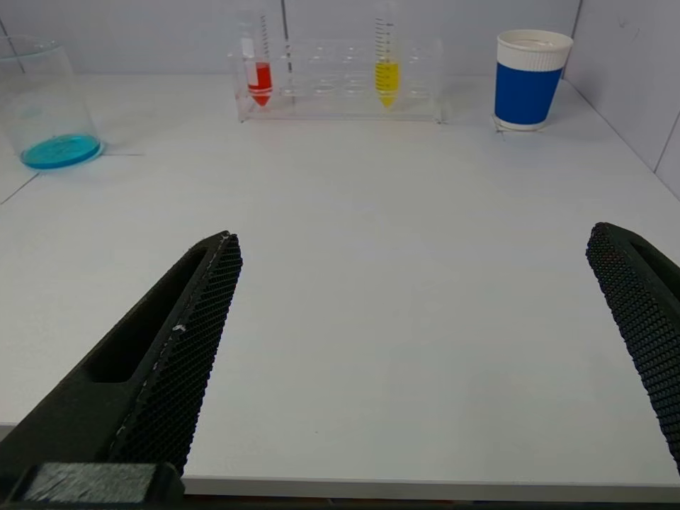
Q1. I need to know which of the spot at pixel [248, 81] and the spot at pixel [355, 270] is farther from the camera.
A1. The spot at pixel [248, 81].

Q2. Depth-wise, the spot at pixel [279, 183] or the spot at pixel [78, 47]: which comes first?
A2. The spot at pixel [279, 183].

Q3. Estimate how far from the lens the spot at pixel [460, 280] is. In mm, please.
A3. Approx. 317 mm.

Q4. Camera-to-spot at pixel [20, 458] range (mm)?
A4. Approx. 66 mm.

Q5. What is the distance between the camera and the spot at pixel [527, 25] (mm)?
A5. Approx. 614 mm.

Q6. How far does the spot at pixel [355, 270] sit from the spot at pixel [248, 81] (mm)?
A6. Approx. 311 mm.

